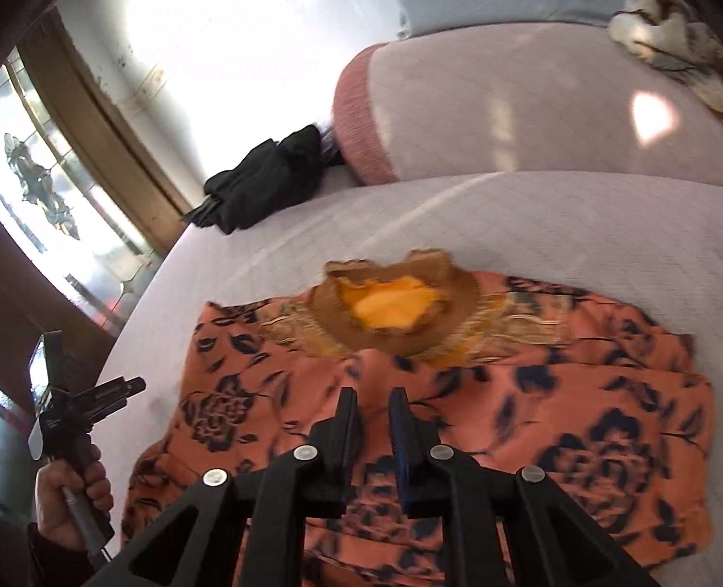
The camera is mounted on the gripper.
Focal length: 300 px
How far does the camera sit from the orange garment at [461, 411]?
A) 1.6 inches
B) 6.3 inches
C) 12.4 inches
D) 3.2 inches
B
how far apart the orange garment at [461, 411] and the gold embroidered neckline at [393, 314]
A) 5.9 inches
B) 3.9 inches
B
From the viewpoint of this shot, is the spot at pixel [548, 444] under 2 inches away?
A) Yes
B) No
B
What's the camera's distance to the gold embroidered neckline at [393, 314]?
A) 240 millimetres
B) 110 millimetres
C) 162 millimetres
A
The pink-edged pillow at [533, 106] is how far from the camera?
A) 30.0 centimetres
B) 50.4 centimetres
A
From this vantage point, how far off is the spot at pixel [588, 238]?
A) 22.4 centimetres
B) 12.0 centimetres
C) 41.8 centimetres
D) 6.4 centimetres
A
